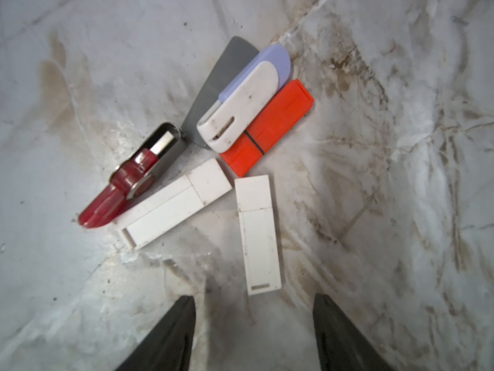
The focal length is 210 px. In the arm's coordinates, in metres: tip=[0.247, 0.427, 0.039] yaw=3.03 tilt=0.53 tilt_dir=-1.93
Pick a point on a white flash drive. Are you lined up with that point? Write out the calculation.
White flash drive: pixel (260, 233)
Spot straight below the gripper: (253, 294)
Gap right in the image ~ 0.003 m
Gap up in the image ~ 0.028 m
Image right, in the arm's axes = (cos(yaw), sin(yaw)) = (cos(3.03), sin(3.03)) = (-0.994, 0.111)
Image up, in the arm's axes = (-sin(yaw), cos(yaw)) = (-0.111, -0.994)
Move = gap right * image right + gap up * image up = 0.003 * (-0.994, 0.111) + 0.028 * (-0.111, -0.994) = (-0.006, -0.027) m
Goal = tip + move = (0.247, 0.427) + (-0.006, -0.027) = (0.241, 0.400) m
Length of the move = sqrt((-0.006)**2 + (-0.027)**2) = 0.028 m
Lined up (within 0.02 m)? 0.028 >= 0.02, so no
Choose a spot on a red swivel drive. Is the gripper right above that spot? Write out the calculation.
Red swivel drive: pixel (129, 185)
Spot straight below the gripper: (253, 294)
Gap right in the image ~ -0.055 m
Gap up in the image ~ 0.050 m
Image right, in the arm's axes = (cos(yaw), sin(yaw)) = (cos(3.03), sin(3.03)) = (-0.994, 0.111)
Image up, in the arm's axes = (-sin(yaw), cos(yaw)) = (-0.111, -0.994)
Move = gap right * image right + gap up * image up = -0.055 * (-0.994, 0.111) + 0.050 * (-0.111, -0.994) = (0.049, -0.056) m
Goal = tip + move = (0.247, 0.427) + (0.049, -0.056) = (0.296, 0.371) m
Length of the move = sqrt(0.049**2 + (-0.056)**2) = 0.074 m
Lined up (within 0.02 m)? 0.074 >= 0.02, so no
